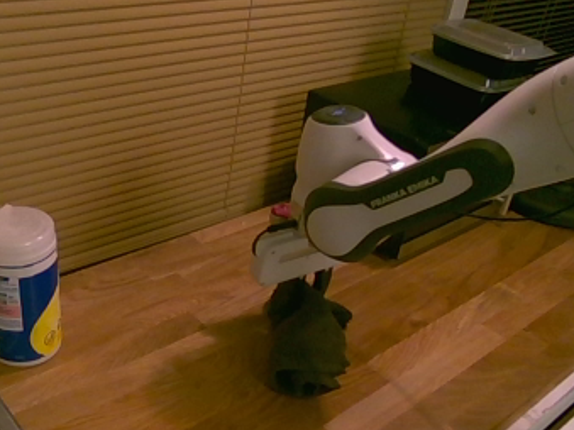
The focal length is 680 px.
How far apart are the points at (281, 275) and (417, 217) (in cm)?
28.8
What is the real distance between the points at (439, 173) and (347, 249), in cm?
14.1
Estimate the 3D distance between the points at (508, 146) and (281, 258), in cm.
37.0
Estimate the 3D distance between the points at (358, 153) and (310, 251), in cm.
18.1
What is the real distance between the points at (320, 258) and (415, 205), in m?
0.285
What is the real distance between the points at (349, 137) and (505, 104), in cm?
20.4
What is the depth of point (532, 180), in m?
0.645
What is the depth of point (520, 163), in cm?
63.4
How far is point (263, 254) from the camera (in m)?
0.923
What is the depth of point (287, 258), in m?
0.946
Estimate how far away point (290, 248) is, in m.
0.932
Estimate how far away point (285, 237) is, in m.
0.930
